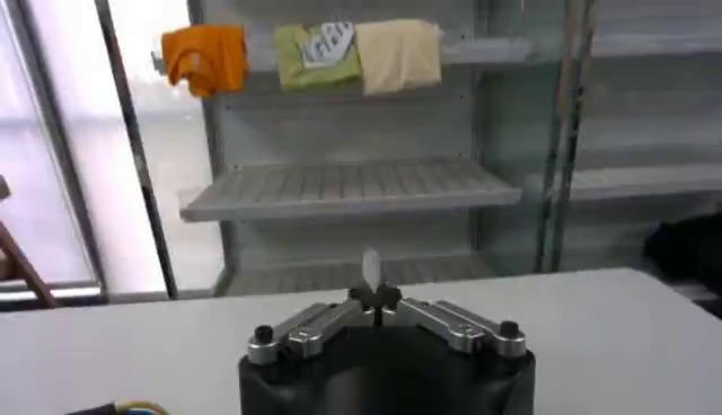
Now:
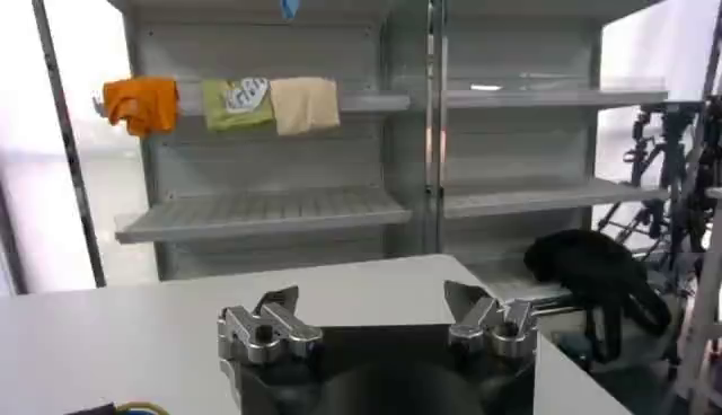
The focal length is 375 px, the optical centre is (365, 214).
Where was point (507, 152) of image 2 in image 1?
[631, 116]
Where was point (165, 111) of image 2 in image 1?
[231, 66]
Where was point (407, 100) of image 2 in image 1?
[528, 49]
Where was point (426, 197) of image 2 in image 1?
[549, 173]
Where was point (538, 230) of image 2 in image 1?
[665, 213]
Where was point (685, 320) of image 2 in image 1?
out of view
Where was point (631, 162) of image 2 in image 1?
out of view
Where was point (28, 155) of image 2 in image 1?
[93, 121]
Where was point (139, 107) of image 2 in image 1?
[202, 62]
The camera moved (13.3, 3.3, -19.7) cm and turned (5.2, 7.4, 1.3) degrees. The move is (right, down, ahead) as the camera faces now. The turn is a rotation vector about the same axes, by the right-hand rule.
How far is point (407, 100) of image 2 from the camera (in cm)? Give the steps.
Match in image 1: (528, 49)
Lens distortion: small
With the camera's turn undone = (528, 49) rotated by (-5.2, -7.4, -1.3) degrees = (466, 92)
Shift in x = 466 − 407 = 59 px
Pixels from centre = 466 − 365 = 101 px
Depth = (focal length × move right − pixels from centre × move ahead) ÷ shift = (375 × 13.3 − 101 × (-19.7)) ÷ 59 = (4987.5 − (-1989.7)) ÷ 59 = 6977.2 ÷ 59 = 118.3 cm
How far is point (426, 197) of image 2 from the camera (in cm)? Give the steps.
Match in image 1: (549, 173)
Lens distortion: small
With the camera's turn undone = (549, 173) rotated by (-5.2, -7.4, -1.3) degrees = (491, 205)
Shift in x = 491 − 426 = 65 px
Pixels from centre = 491 − 365 = 126 px
Depth = (focal length × move right − pixels from centre × move ahead) ÷ shift = (375 × 13.3 − 126 × (-19.7)) ÷ 65 = (4987.5 − (-2482.2)) ÷ 65 = 7469.7 ÷ 65 = 114.9 cm
